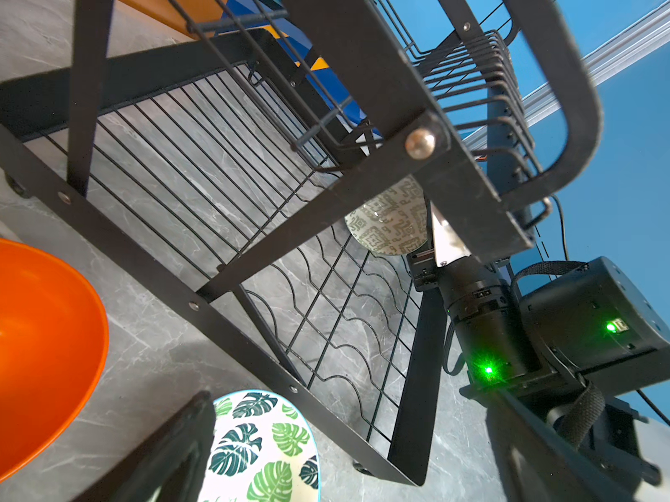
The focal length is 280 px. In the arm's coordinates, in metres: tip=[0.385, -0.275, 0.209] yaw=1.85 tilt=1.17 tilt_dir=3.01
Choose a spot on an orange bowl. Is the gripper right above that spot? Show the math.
Orange bowl: at (35, 330)
Where the gripper would land: (183, 416)
Gap right in the picture ≈ -0.098 m
Gap up in the picture ≈ 0.040 m
Picture right, in the arm's axes = (cos(yaw), sin(yaw)) = (cos(1.85), sin(1.85)) = (-0.276, 0.961)
Picture up, in the arm's axes = (-sin(yaw), cos(yaw)) = (-0.961, -0.276)
Move = gap right * picture right + gap up * picture up = -0.098 * (-0.276, 0.961) + 0.040 * (-0.961, -0.276) = (-0.011, -0.105) m
New position = tip + move = (0.385, -0.275) + (-0.011, -0.105) = (0.374, -0.380) m
Length of the move = sqrt((-0.011)^2 + (-0.105)^2) = 0.106 m
Lined up (within 0.02 m)? 0.106 >= 0.02, so no
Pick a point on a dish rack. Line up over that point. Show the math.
Dish rack: at (205, 154)
Where the gripper would land: (183, 416)
Gap right in the picture ≈ -0.046 m (measured parallel to the ground, though from here the point appears right of the landing spot)
Gap up in the picture ≈ 0.223 m
Picture right, in the arm's axes = (cos(yaw), sin(yaw)) = (cos(1.85), sin(1.85)) = (-0.276, 0.961)
Picture up, in the arm's axes = (-sin(yaw), cos(yaw)) = (-0.961, -0.276)
Move = gap right * picture right + gap up * picture up = -0.046 * (-0.276, 0.961) + 0.223 * (-0.961, -0.276) = (-0.202, -0.106) m
New position = tip + move = (0.385, -0.275) + (-0.202, -0.106) = (0.183, -0.381) m
Length of the move = sqrt((-0.202)^2 + (-0.106)^2) = 0.228 m
Already lined up (within 0.02 m)? 0.228 >= 0.02, so no
